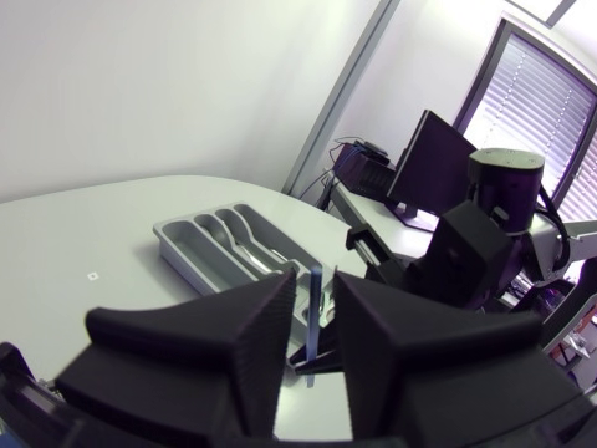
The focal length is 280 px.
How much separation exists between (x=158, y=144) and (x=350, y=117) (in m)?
1.383

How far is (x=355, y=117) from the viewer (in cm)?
180.9

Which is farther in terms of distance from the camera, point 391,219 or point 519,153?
point 391,219

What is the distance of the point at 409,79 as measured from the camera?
5.957 feet

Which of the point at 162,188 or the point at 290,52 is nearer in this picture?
the point at 162,188

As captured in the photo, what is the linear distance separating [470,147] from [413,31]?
1.164 meters

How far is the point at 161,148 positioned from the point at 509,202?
781 mm

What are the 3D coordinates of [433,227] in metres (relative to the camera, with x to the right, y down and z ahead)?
(0.798, 0.028, 1.541)

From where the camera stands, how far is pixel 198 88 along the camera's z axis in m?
0.675

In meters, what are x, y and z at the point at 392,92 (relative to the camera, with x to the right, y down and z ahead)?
(0.705, -0.987, 1.881)

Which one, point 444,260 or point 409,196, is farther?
point 409,196

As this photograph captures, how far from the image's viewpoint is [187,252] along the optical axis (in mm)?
534

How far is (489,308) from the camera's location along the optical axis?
1118 millimetres

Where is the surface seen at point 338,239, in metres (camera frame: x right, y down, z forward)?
(0.129, 0.050, 0.896)

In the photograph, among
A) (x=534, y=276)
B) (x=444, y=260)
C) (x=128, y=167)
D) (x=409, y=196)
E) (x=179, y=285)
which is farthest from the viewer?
(x=409, y=196)

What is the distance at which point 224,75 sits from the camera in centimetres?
71.9

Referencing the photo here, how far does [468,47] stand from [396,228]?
5.462 feet

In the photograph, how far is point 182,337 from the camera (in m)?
0.041

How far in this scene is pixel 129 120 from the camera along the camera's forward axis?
1.823ft

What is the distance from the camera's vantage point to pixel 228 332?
4.7 centimetres

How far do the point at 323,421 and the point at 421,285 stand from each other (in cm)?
31.0

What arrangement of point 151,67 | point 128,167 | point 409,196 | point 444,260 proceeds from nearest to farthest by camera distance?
point 444,260, point 151,67, point 128,167, point 409,196

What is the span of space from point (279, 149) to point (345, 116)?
0.667m
